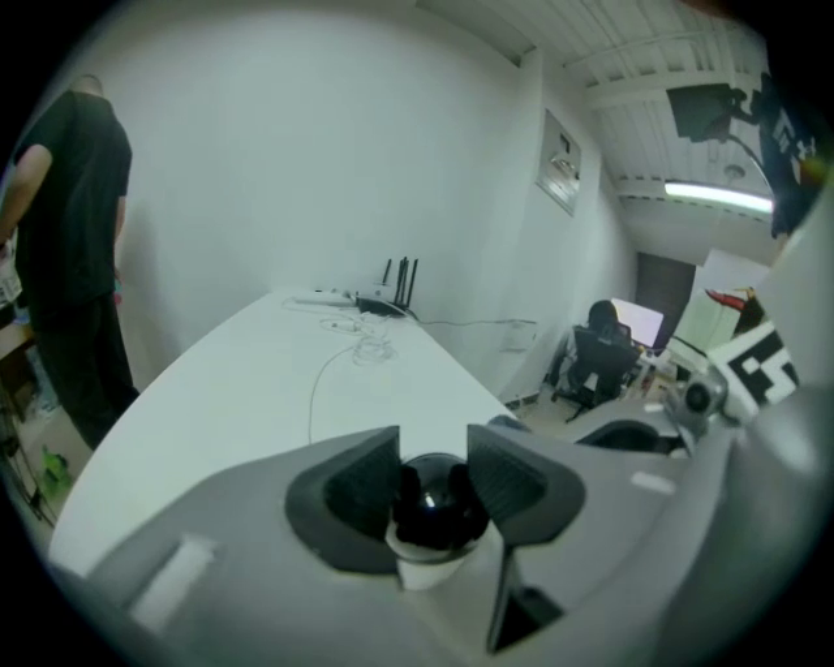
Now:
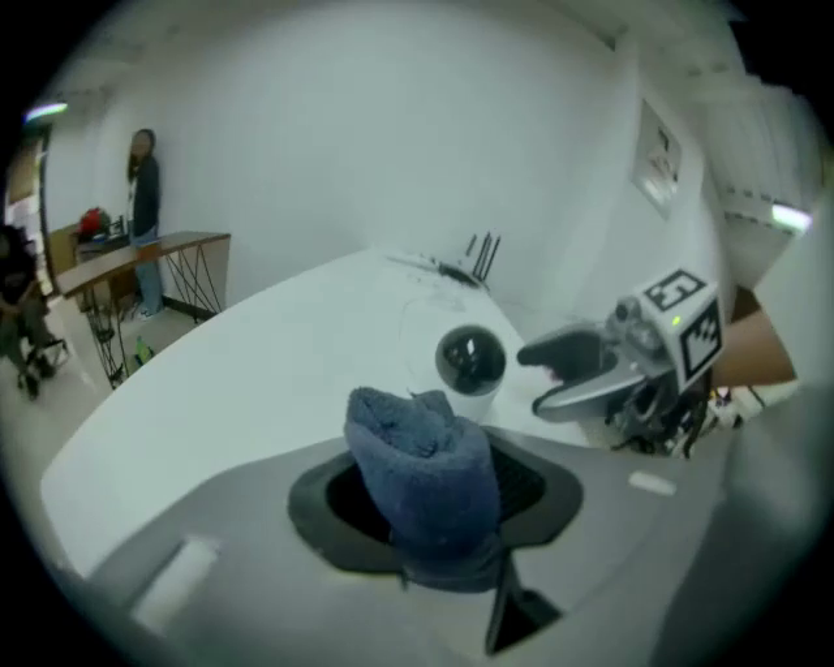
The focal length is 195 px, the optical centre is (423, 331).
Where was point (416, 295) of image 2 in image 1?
[335, 349]
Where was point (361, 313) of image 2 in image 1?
[268, 404]
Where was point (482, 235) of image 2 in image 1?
[398, 260]
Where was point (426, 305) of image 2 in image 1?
[350, 362]
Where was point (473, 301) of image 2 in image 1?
[402, 337]
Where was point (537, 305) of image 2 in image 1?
[464, 318]
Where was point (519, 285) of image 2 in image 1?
[442, 303]
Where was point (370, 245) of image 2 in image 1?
[274, 287]
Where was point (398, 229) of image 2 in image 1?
[303, 265]
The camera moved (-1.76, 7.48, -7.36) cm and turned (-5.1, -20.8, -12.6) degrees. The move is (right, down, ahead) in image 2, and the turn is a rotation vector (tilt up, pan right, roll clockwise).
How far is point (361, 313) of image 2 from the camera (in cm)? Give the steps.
Match in image 1: (268, 404)
Lens distortion: too large to triangulate
Depth ≈ 37.3 cm
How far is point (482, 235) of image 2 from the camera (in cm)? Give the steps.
Match in image 1: (398, 260)
Lens distortion: small
Corrected for the turn = (398, 260) rotated by (5.1, 20.8, 12.6) degrees = (489, 241)
Parallax in x = 489 - 482 = 7 px, too small to triangulate
Depth ≈ 90.7 cm
